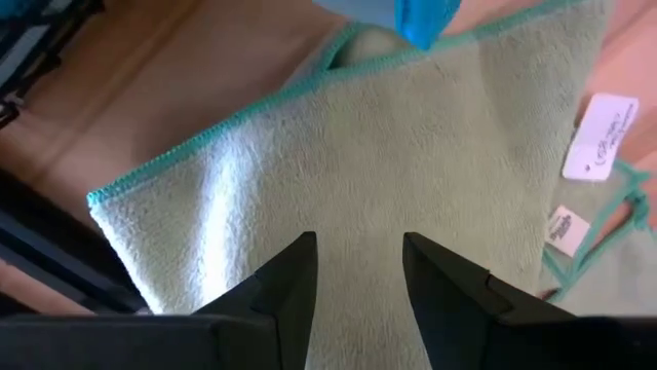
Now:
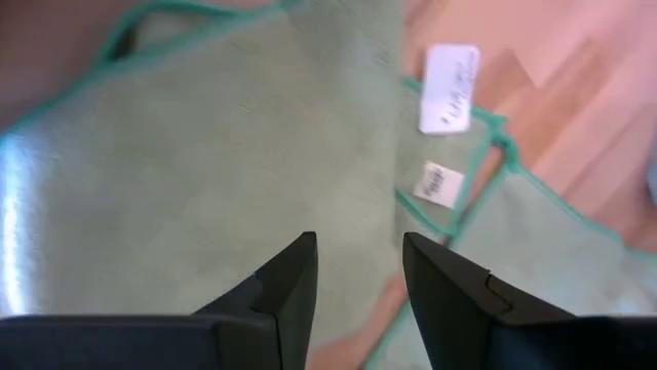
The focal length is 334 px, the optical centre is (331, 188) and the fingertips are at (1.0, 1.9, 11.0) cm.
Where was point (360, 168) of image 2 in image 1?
[520, 204]
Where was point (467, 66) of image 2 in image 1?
[623, 117]
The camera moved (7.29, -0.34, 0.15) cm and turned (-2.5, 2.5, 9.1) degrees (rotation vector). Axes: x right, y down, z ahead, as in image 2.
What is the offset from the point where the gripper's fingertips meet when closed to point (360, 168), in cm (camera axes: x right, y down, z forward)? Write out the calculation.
Same point in image 1: (520, 204)
Lens distortion: small
With the camera's turn undone = (520, 204) rotated by (2.5, -2.5, -9.1) degrees = (500, 161)
Shift in x = 500 - 360 = 140 px
Pixels from centre = 500 - 331 = 169 px
Depth = (focal length * move right - pixels from centre * move ahead) / shift = (334 * 7.29 - 169 * 0.15) / 140 = (2434.86 - 25.35) / 140 = 2409.51 / 140 = 17.2 cm
Right of the camera = (x - centre x) * depth / focal length = (360 - 331) * 17.2 / 334 = 1.5 cm
Down from the camera = (y - centre y) * depth / focal length = (168 - 188) * 17.2 / 334 = -1.0 cm
From the fingertips = (right, down, depth) - fingertips = (1.5, -1.0, 17.2) - (1.0, 1.9, 11.0) = (0.5, -2.9, 6.2) cm
Between the fingers? no
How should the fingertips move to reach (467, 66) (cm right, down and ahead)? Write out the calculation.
Same point in image 1: (623, 117)
Lens distortion: small
With the camera's turn undone = (623, 117) rotated by (2.5, -2.5, -9.1) degrees = (586, 61)
Shift in x = 586 - 467 = 119 px
Pixels from centre = 586 - 331 = 255 px
Depth = (focal length * move right - pixels from centre * move ahead) / shift = (334 * 7.29 - 255 * 0.15) / 119 = (2434.86 - 38.25) / 119 = 2396.61 / 119 = 20.1 cm
Right of the camera = (x - centre x) * depth / focal length = (467 - 331) * 20.1 / 334 = 8.2 cm
Down from the camera = (y - centre y) * depth / focal length = (66 - 188) * 20.1 / 334 = -7.3 cm
From the fingertips = (right, down, depth) - fingertips = (8.2, -7.3, 20.1) - (1.0, 1.9, 11.0) = (7.2, -9.2, 9.1) cm
Between the fingers? no
